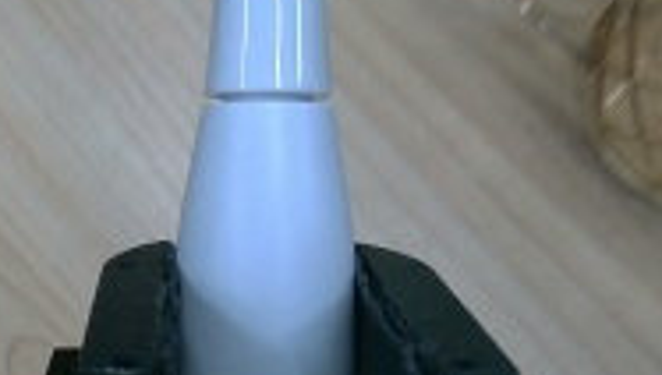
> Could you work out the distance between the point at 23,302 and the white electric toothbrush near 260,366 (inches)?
4.9
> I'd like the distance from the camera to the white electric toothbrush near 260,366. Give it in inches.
3.4
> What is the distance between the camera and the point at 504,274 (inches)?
7.8
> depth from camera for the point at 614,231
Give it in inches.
8.1
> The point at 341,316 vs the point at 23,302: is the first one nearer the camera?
yes
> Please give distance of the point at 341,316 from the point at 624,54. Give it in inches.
5.0
